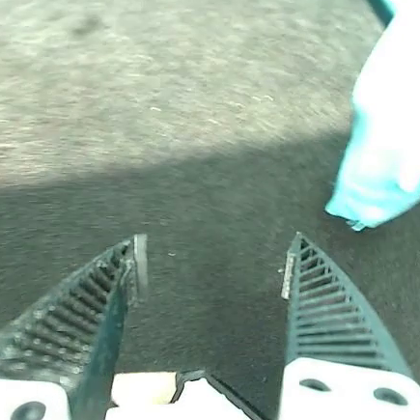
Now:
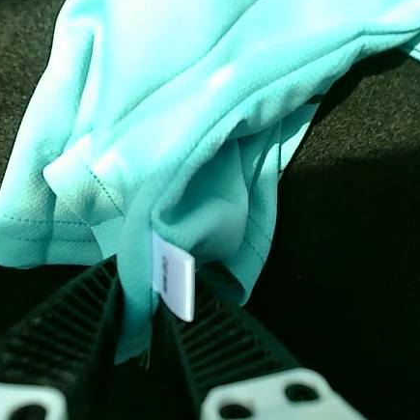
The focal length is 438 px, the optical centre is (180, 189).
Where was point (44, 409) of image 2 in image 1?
on the gripper
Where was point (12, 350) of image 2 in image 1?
on the gripper
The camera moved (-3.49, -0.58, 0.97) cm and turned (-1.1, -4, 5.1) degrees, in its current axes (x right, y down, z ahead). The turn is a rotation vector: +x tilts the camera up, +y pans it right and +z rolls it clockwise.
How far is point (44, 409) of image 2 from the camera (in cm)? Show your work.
Same point in image 1: it moves with the camera, so can't triangulate
Depth ≈ 7.1 cm
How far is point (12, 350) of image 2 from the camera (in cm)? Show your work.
Same point in image 1: it moves with the camera, so can't triangulate
Depth ≈ 8.7 cm
